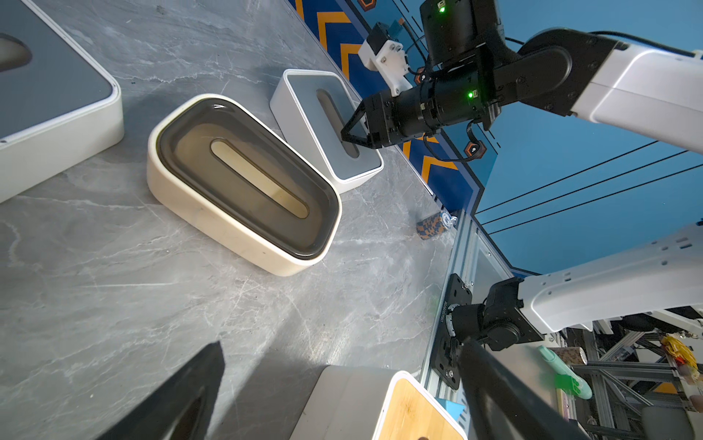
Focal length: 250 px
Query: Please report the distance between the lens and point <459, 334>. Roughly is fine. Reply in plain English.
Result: By my estimate, point <459, 334> is 0.45 m from the camera.
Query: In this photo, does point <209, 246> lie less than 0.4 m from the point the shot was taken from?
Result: Yes
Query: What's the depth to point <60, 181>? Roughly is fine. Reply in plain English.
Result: The scene depth at point <60, 181> is 0.22 m.
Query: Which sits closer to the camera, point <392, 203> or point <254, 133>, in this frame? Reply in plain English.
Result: Comparing point <392, 203> with point <254, 133>, the nearer to the camera is point <254, 133>.
